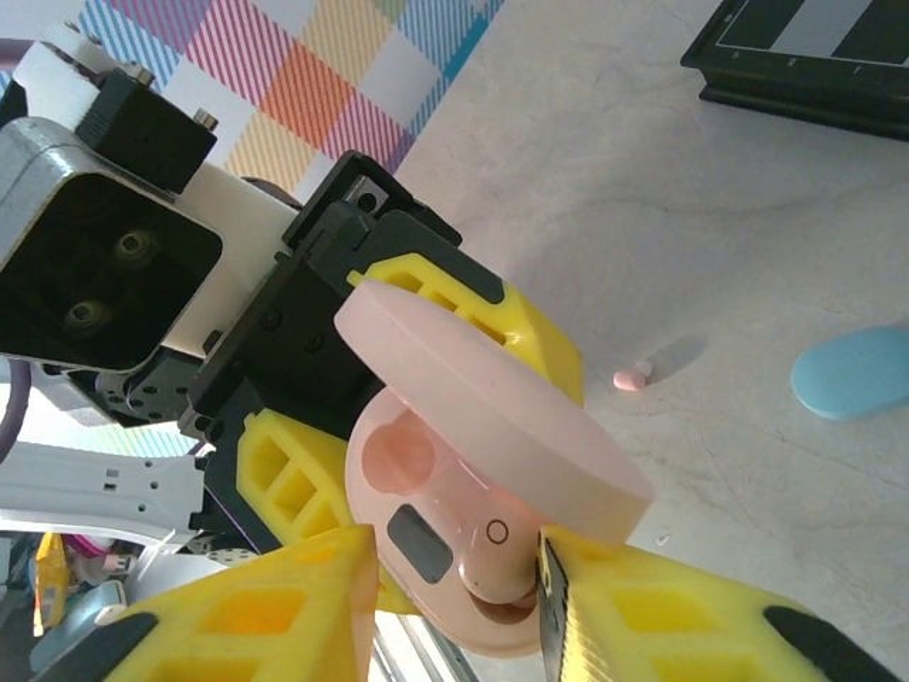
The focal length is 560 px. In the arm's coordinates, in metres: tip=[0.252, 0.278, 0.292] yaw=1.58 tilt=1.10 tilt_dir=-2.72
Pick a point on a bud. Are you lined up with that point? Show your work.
Bud: at (490, 561)
Where the gripper would land if lowered vertically: (486, 558)
Error right in the image ≈ 0.001 m
Error up in the image ≈ -0.001 m
Image right, in the arm's axes = (cos(yaw), sin(yaw)) = (cos(1.58), sin(1.58)) = (-0.009, 1.000)
Image up, in the arm's axes = (-sin(yaw), cos(yaw)) = (-1.000, -0.009)
Move = error right * image right + error up * image up = 0.001 * (-0.009, 1.000) + (-0.001) * (-1.000, -0.009) = (0.001, 0.001) m
Target = tip + move = (0.252, 0.278) + (0.001, 0.001) = (0.253, 0.279) m
Distance to move = sqrt(0.001^2 + 0.001^2) = 0.001 m
Lined up (within 0.02 m)? 0.001 < 0.02, so yes
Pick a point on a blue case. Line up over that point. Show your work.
Blue case: at (858, 374)
Where the gripper would land if lowered vertically: (486, 558)
Error right in the image ≈ 0.061 m
Error up in the image ≈ 0.105 m
Image right, in the arm's axes = (cos(yaw), sin(yaw)) = (cos(1.58), sin(1.58)) = (-0.009, 1.000)
Image up, in the arm's axes = (-sin(yaw), cos(yaw)) = (-1.000, -0.009)
Move = error right * image right + error up * image up = 0.061 * (-0.009, 1.000) + 0.105 * (-1.000, -0.009) = (-0.106, 0.060) m
Target = tip + move = (0.252, 0.278) + (-0.106, 0.060) = (0.146, 0.338) m
Distance to move = sqrt((-0.106)^2 + 0.060^2) = 0.122 m
Lined up to begin with (within 0.02 m)? 0.122 >= 0.02, so no
